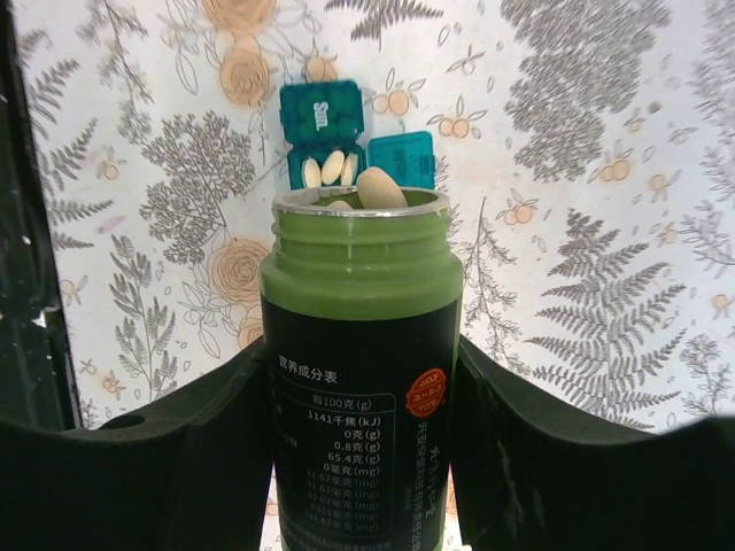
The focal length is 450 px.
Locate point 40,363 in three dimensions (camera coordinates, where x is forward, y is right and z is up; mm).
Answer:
(271, -199, -50)

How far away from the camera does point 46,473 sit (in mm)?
44

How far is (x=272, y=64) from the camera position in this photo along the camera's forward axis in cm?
23.5

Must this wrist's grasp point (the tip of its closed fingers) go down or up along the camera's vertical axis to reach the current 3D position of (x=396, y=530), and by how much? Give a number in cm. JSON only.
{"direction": "down", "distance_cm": 4.1}

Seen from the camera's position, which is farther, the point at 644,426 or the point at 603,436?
the point at 644,426

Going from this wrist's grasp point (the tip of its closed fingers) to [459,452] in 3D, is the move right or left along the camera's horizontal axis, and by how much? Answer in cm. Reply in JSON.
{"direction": "right", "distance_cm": 2.6}

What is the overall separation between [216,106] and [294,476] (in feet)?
0.662

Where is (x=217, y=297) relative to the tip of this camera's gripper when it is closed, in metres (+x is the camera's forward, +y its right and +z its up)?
(0.114, -0.086, 0.009)

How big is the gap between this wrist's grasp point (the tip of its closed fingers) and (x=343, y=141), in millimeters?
116

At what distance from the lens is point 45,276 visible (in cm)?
26.0

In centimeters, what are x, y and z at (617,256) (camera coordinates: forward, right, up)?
(26.6, 14.8, 1.4)

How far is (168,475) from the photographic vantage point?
0.062 metres

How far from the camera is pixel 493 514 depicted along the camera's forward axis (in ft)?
0.287

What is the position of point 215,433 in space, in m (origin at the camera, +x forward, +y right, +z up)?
(0.081, -0.027, -0.027)

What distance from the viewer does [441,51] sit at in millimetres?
237

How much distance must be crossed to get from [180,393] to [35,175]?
0.229 meters

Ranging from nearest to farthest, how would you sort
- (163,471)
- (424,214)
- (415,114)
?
(163,471) → (424,214) → (415,114)

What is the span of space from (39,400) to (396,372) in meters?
0.282

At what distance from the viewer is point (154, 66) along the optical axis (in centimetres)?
23.3

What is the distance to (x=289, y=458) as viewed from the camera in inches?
4.24

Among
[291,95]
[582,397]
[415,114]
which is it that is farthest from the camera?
[582,397]

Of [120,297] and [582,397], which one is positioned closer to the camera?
[120,297]

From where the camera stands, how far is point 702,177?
0.257m

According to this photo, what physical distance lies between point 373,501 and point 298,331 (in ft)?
0.146

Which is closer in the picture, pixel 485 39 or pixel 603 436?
pixel 603 436

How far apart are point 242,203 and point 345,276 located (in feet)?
0.589

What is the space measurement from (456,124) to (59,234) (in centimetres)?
23.0
